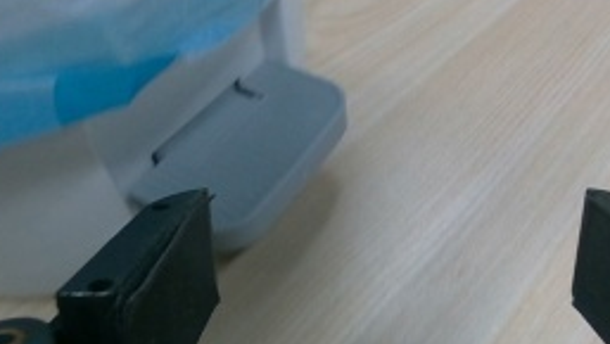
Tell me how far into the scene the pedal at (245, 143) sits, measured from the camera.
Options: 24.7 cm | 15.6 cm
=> 15.6 cm
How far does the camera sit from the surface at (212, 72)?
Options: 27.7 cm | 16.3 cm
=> 16.3 cm
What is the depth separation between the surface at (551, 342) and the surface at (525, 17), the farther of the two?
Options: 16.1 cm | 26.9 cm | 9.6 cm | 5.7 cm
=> 9.6 cm
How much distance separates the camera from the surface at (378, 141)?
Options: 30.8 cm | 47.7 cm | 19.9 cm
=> 19.9 cm
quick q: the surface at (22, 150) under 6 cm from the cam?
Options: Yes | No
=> No
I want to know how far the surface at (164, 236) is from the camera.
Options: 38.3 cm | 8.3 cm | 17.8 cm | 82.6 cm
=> 8.3 cm
